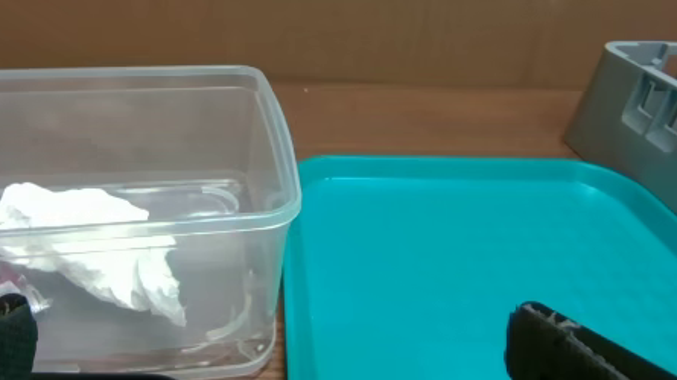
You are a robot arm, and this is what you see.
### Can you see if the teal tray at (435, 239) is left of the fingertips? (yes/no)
No.

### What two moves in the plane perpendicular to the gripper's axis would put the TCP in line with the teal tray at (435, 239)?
Right 4.7 inches, down 6.0 inches.

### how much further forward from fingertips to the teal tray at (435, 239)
9.1 inches.

